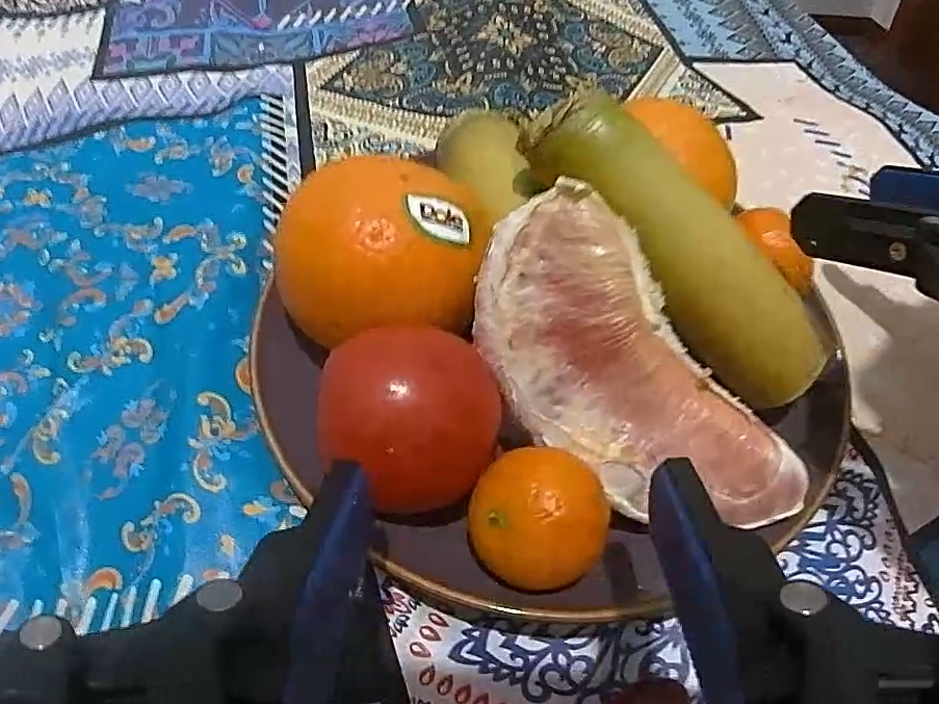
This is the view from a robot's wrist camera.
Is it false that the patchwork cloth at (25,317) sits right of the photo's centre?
Yes.

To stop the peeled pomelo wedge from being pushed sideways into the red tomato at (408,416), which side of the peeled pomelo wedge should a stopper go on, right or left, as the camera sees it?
Left.

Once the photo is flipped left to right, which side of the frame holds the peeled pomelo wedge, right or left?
Left.

